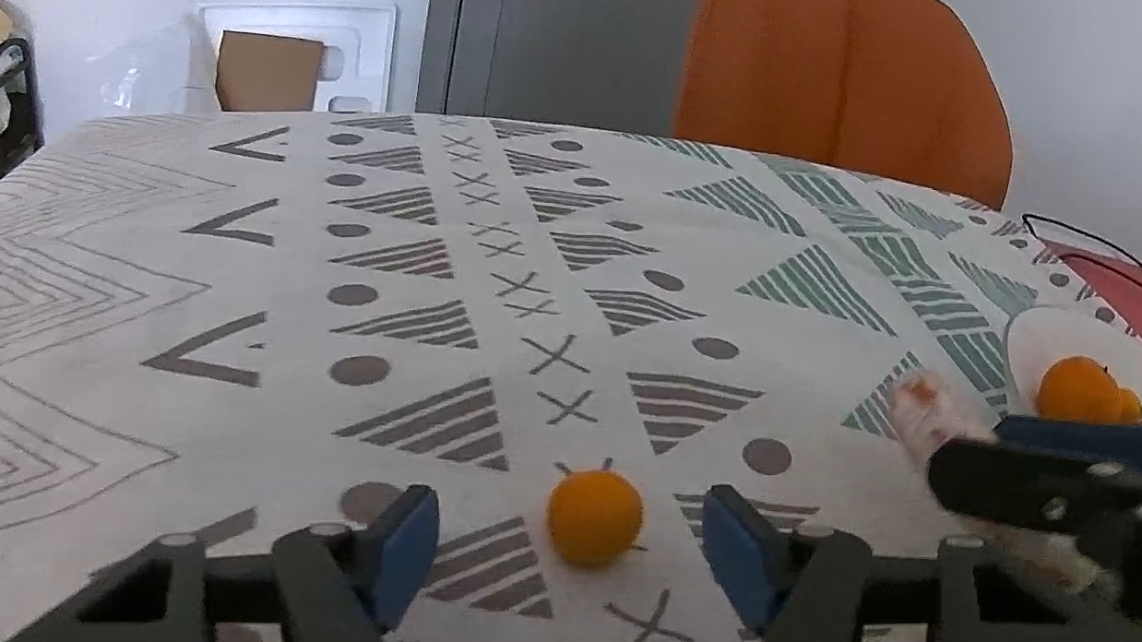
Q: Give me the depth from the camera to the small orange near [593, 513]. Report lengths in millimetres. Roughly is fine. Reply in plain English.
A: Relative to the camera, the small orange near [593, 513] sits at a depth of 170mm.
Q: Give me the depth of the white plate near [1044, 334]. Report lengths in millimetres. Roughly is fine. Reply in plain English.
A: Relative to the camera, the white plate near [1044, 334] sits at a depth of 276mm.
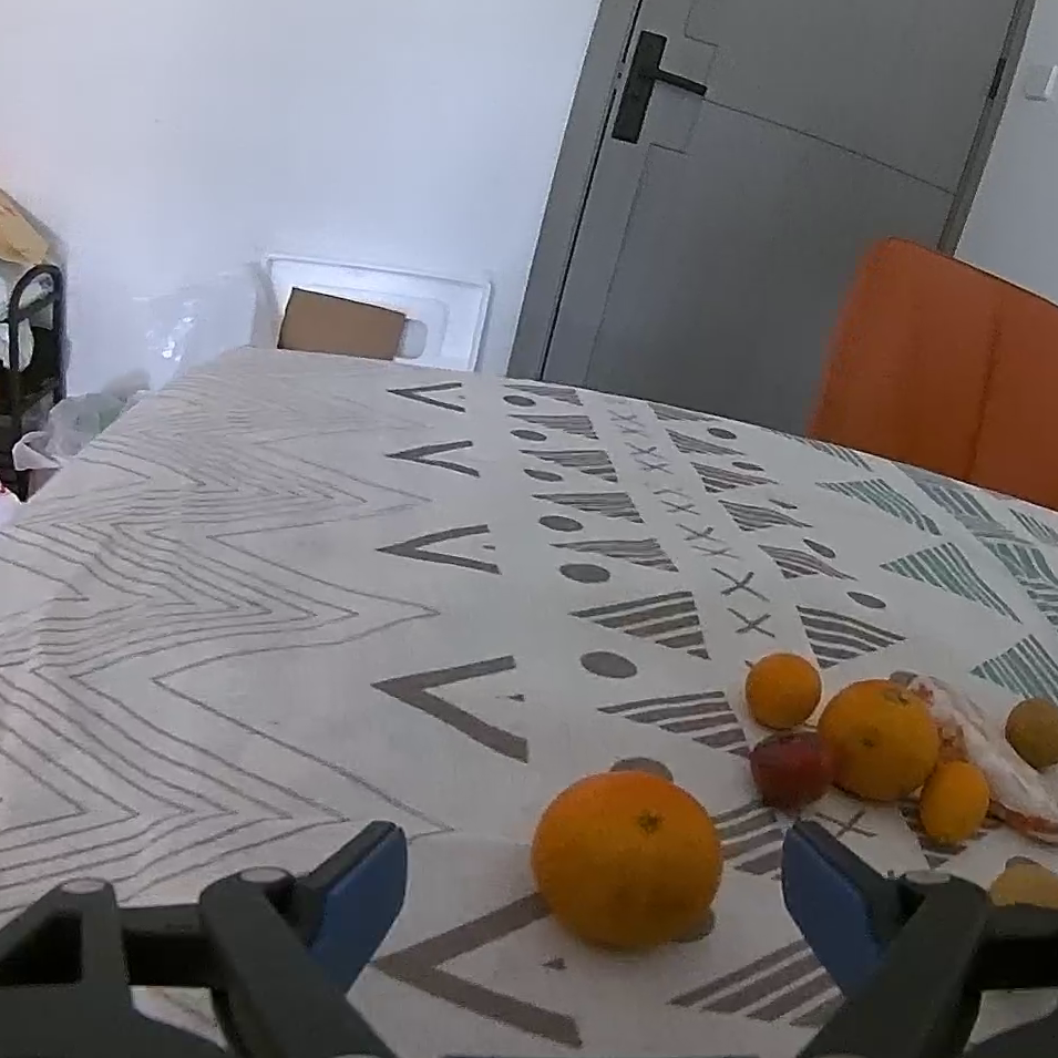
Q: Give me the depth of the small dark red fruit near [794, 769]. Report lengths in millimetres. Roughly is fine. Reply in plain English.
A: Relative to the camera, the small dark red fruit near [794, 769] sits at a depth of 232mm.
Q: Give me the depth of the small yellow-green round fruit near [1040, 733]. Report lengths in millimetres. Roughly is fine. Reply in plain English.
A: Relative to the camera, the small yellow-green round fruit near [1040, 733] sits at a depth of 282mm.
